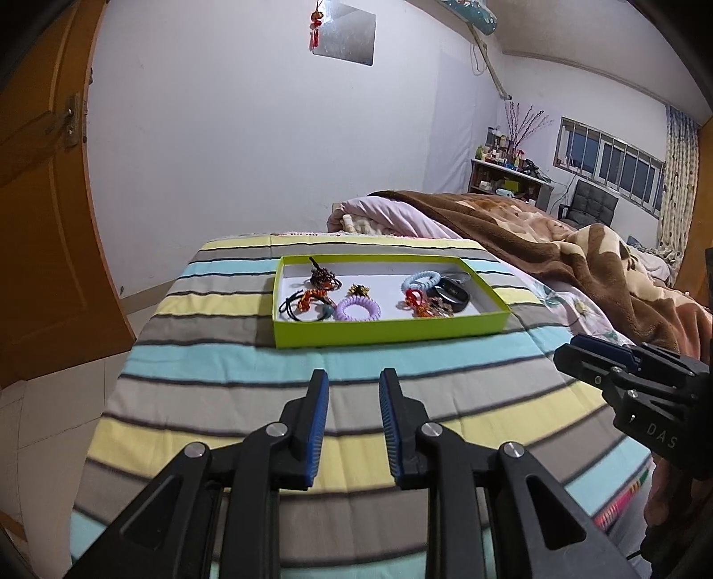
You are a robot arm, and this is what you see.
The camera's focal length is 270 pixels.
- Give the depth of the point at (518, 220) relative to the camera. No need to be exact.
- 92 centimeters
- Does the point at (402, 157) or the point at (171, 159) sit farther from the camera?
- The point at (402, 157)
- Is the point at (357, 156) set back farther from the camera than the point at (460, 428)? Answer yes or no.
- Yes
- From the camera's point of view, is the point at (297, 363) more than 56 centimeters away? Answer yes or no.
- No
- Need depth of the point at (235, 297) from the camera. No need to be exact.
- 33 centimeters
